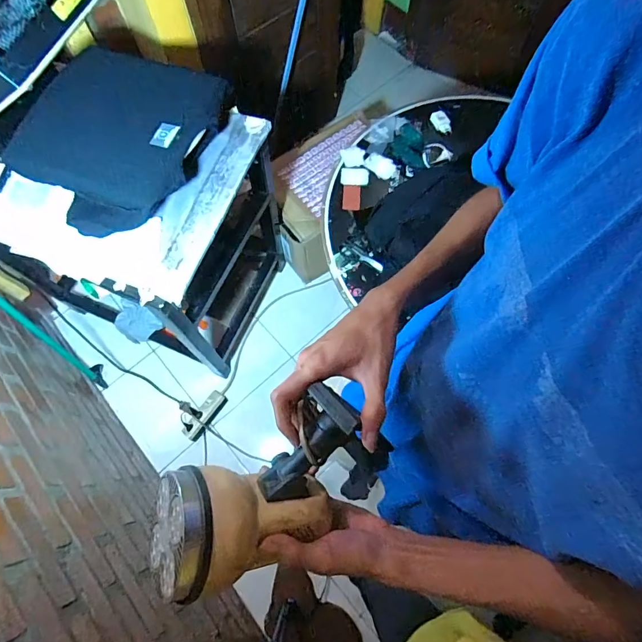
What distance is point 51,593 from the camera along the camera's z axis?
2.215 ft

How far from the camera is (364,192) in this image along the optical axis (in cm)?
121.1

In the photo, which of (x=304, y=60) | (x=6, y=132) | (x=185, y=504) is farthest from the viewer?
(x=304, y=60)

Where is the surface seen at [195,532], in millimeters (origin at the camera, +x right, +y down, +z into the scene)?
(-97, 162, 303)

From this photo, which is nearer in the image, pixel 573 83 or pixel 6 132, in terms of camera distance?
pixel 573 83

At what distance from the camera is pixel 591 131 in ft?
0.79

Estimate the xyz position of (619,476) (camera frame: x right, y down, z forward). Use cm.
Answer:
(17.5, 9.1, 24.0)

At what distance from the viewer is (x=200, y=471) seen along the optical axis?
0.33 meters

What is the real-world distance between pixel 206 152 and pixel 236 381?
34.05 inches

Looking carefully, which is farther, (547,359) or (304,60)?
(304,60)

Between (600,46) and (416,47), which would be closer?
(600,46)

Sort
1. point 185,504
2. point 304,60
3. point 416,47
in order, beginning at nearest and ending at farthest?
point 185,504 → point 304,60 → point 416,47

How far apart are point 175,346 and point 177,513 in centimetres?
122.2

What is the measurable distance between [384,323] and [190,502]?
225 mm

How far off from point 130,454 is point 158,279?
0.75 metres

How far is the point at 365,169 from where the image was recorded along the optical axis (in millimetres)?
1221

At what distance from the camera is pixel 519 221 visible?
28.5 centimetres

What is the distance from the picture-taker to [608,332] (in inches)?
8.79

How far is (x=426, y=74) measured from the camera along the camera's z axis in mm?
2132

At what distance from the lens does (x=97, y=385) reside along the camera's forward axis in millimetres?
1484

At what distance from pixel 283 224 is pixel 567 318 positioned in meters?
1.28

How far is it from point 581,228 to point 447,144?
114.7cm

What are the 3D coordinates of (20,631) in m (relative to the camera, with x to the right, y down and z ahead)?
(-0.436, 0.449, 0.569)
